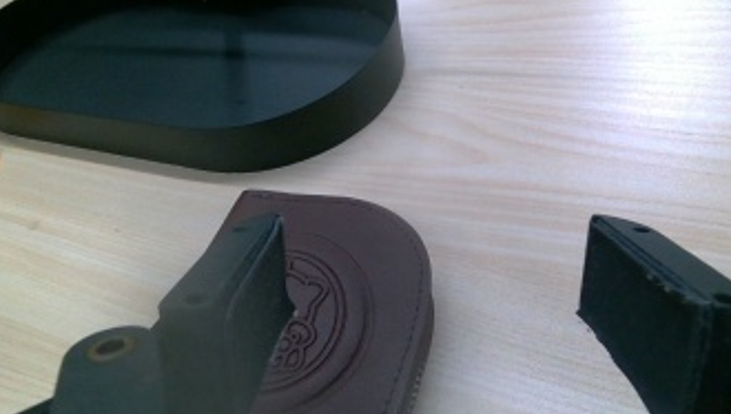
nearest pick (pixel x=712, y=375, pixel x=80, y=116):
pixel x=712, y=375
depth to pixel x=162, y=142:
24 centimeters
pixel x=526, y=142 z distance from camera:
22 centimeters
